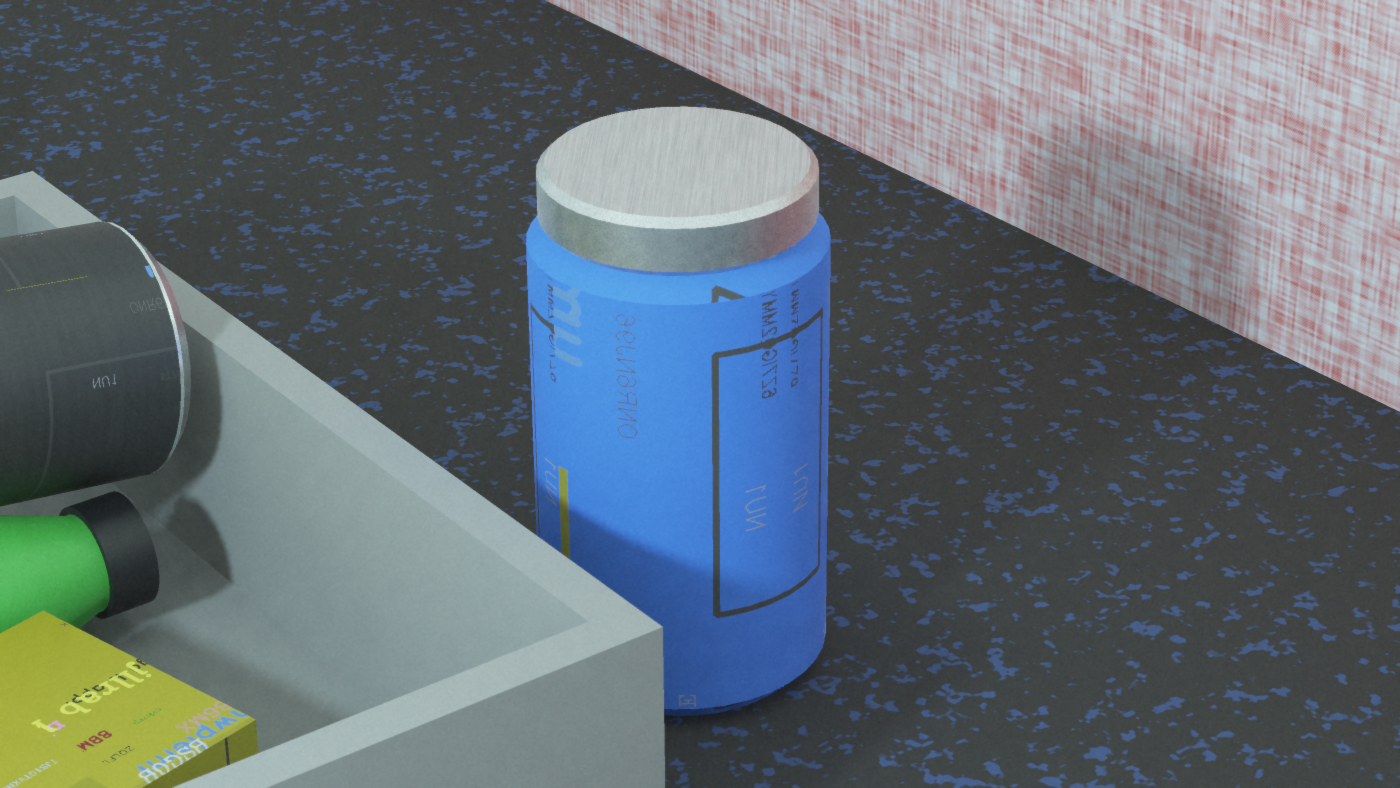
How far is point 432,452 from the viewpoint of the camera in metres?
0.941

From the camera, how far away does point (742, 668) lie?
0.813 meters

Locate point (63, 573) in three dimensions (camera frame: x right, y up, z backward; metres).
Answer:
(-0.158, -0.044, -0.821)

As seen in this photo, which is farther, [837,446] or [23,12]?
[23,12]

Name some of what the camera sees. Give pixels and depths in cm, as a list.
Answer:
- jar (687, 387): 77.2 cm

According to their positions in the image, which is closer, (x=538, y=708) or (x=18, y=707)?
(x=538, y=708)

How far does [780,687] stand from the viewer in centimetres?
82.4

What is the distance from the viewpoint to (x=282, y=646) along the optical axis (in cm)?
84.7

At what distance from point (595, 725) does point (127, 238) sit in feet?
0.656

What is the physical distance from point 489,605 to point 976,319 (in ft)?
0.966

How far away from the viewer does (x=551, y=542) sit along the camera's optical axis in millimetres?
814

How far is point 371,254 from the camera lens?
1054 millimetres

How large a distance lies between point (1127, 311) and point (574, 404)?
0.282m

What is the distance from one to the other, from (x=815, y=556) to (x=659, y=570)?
0.146 feet

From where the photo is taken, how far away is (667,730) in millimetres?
818

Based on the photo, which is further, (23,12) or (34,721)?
(23,12)

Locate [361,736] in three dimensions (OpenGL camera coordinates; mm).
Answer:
(-70, -71, -684)

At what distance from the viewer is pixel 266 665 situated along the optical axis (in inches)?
33.04
